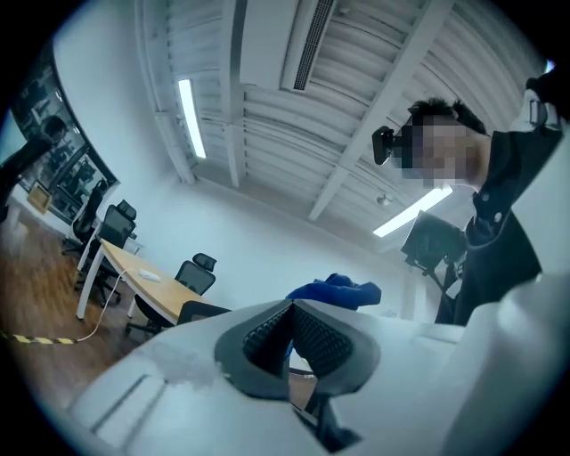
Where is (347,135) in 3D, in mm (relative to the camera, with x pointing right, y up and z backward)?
(760, 1195, -1426)

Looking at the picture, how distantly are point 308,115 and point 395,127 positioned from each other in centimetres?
105.2

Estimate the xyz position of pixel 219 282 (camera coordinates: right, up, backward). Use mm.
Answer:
(-1079, -841, -1908)

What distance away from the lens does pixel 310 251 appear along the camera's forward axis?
2.41 m

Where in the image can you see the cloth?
(336,290)

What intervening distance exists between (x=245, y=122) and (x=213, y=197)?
155.3cm

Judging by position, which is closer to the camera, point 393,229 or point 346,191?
point 393,229

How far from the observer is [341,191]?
7.052ft

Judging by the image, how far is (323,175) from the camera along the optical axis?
2.06 meters

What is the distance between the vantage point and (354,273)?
2388mm

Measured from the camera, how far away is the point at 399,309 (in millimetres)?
2206

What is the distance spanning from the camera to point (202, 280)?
4.611 ft

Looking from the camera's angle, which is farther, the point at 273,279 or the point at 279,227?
the point at 279,227

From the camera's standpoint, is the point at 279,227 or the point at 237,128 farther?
the point at 279,227

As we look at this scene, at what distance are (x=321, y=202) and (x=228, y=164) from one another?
2097mm

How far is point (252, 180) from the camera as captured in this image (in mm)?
2751

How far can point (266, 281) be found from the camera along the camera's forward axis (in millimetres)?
2068

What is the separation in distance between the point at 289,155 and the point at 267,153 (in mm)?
403
